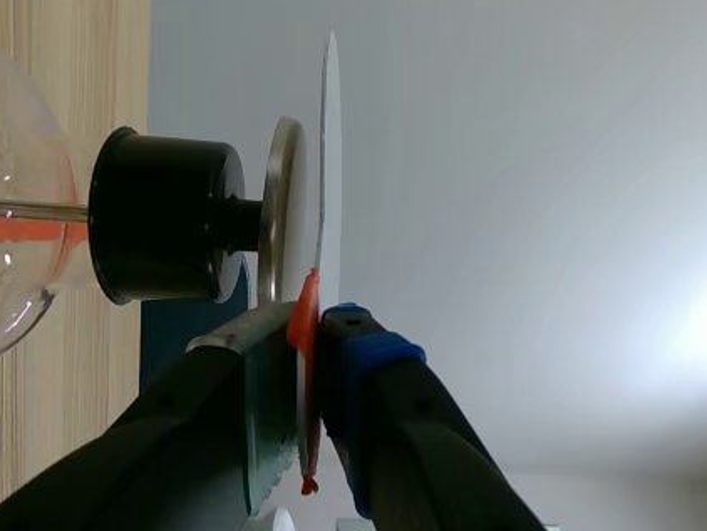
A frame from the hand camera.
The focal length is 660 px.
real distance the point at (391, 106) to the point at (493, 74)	18 centimetres.
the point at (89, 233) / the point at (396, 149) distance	113 centimetres.
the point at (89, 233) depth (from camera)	13 centimetres.
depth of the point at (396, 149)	124 centimetres.
